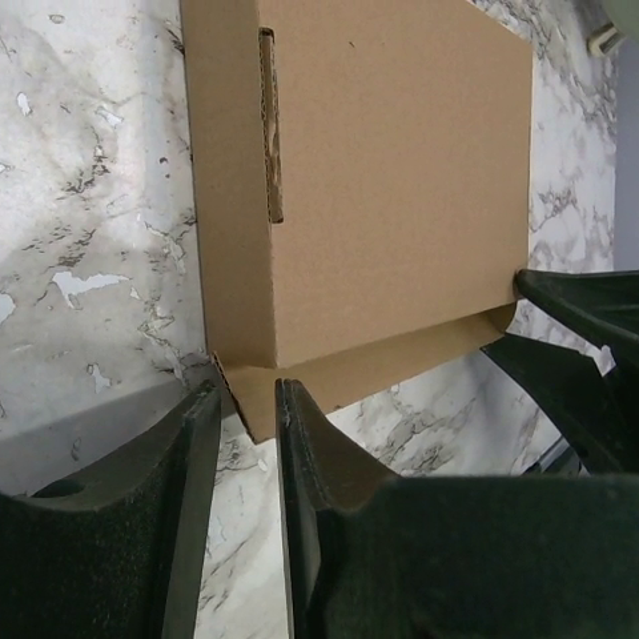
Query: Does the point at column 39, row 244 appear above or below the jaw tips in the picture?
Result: In the picture, the point at column 39, row 244 is above the jaw tips.
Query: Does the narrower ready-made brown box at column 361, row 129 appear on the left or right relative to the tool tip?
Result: From what I can see, right.
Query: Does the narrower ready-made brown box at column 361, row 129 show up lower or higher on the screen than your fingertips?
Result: The narrower ready-made brown box at column 361, row 129 is higher in the shot.
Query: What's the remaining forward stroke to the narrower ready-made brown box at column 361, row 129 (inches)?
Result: Approx. 2.8 inches.
